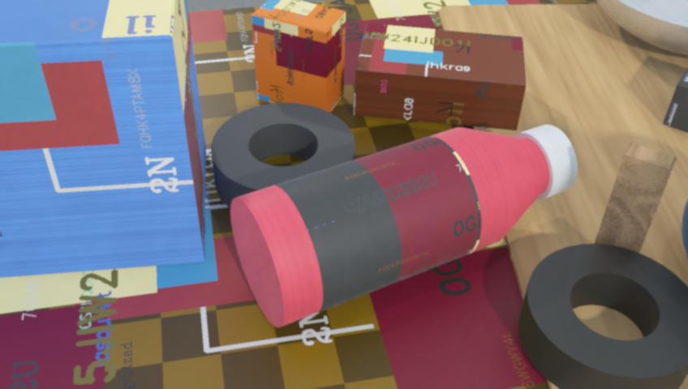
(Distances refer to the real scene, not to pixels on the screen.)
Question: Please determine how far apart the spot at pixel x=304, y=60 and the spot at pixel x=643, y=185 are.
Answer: about 6.8 inches

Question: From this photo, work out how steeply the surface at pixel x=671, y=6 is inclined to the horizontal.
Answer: about 0 degrees

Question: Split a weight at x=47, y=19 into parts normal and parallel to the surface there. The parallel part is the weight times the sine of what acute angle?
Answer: about 0 degrees

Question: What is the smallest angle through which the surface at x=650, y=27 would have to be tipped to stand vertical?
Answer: about 22 degrees

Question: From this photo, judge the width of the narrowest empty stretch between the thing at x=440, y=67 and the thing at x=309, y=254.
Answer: about 1.5 inches

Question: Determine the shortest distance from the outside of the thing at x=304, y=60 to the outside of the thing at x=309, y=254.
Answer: about 3.1 inches

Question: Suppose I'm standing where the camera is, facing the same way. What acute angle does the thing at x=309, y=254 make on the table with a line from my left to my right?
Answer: about 28 degrees

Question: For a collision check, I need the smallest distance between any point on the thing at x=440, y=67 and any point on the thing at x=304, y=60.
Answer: about 0.3 inches

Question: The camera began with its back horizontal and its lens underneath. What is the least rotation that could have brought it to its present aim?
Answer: about 48 degrees

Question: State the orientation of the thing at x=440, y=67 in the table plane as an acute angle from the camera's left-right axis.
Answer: about 8 degrees

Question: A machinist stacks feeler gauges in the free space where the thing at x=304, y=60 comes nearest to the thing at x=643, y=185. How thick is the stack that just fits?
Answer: about 5.9 inches

